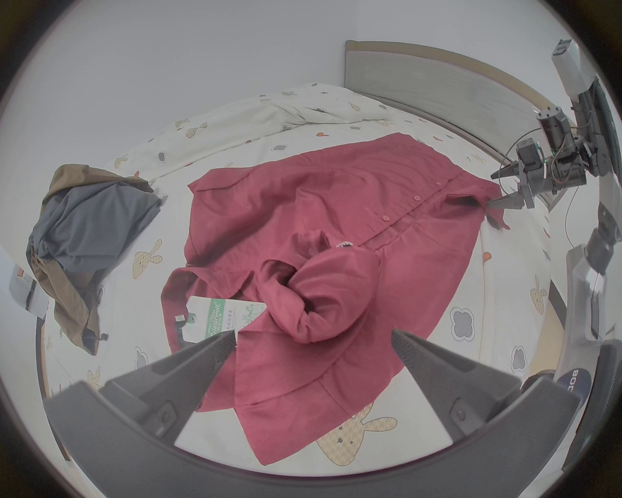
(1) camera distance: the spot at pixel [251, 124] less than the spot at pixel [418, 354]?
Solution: No.
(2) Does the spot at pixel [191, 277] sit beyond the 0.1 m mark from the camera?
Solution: Yes.
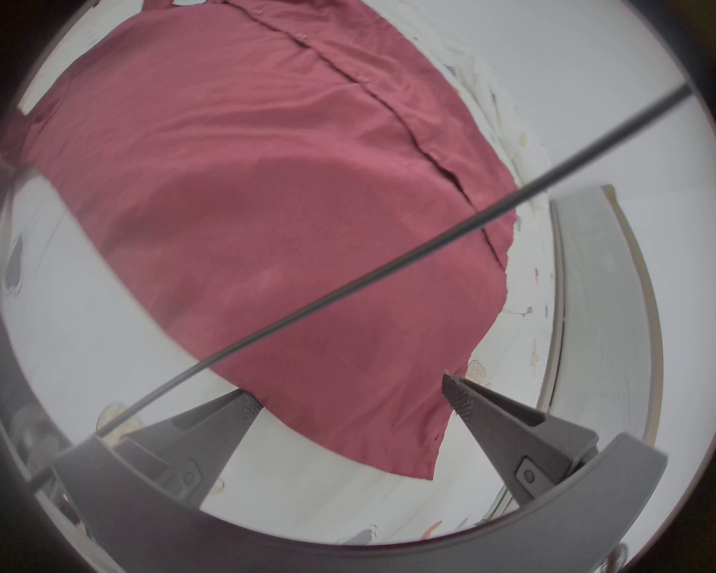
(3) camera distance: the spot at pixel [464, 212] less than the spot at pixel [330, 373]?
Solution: No.
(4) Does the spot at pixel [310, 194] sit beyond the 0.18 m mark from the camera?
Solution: No.
